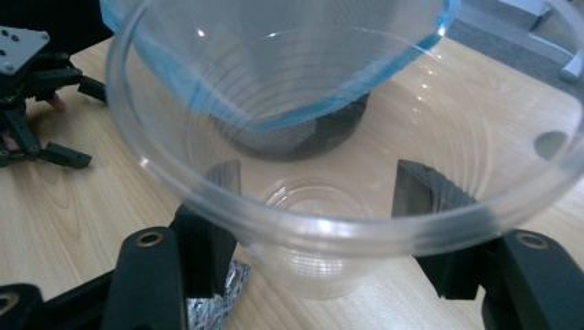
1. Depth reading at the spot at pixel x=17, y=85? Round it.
29 cm.
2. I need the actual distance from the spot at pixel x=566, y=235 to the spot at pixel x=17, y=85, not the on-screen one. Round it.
52 cm.
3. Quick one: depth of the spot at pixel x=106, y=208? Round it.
30 cm.
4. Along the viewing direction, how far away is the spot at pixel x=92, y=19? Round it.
108 cm.
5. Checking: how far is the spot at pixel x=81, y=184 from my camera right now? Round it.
32 cm.
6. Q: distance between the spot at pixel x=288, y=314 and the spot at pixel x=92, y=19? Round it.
129 cm.
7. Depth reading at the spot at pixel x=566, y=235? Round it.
25 cm.
